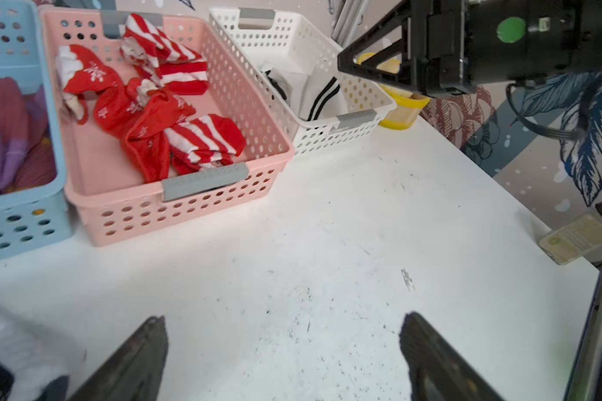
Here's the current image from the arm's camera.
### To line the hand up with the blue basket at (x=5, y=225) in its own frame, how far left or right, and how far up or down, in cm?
The alignment correction needed for the blue basket at (x=5, y=225) in the end effector's frame is 20.4 centimeters to the left and 5.0 centimeters down.

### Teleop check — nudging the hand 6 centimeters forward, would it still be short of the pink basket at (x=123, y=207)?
Yes.

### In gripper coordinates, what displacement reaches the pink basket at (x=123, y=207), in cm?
The fingertips will meet the pink basket at (x=123, y=207) after a gripper-frame move of 13.0 centimeters to the left, 5.5 centimeters down and 14.0 centimeters forward.

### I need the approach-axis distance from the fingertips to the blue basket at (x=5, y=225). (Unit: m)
The forward distance from the fingertips along the gripper's pointing direction to the blue basket at (x=5, y=225) is 0.111 meters.

